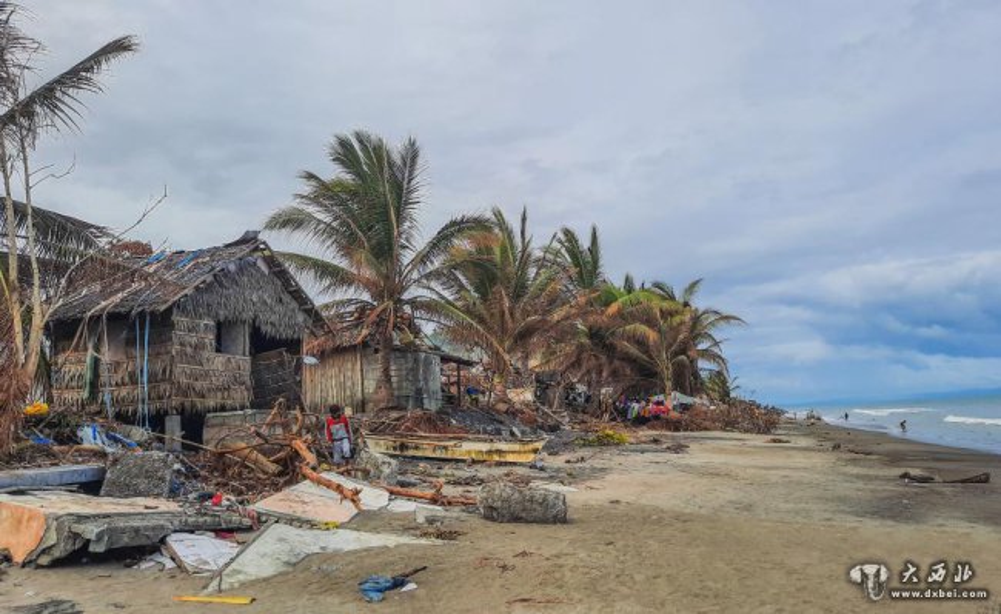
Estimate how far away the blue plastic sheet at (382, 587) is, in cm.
549.6
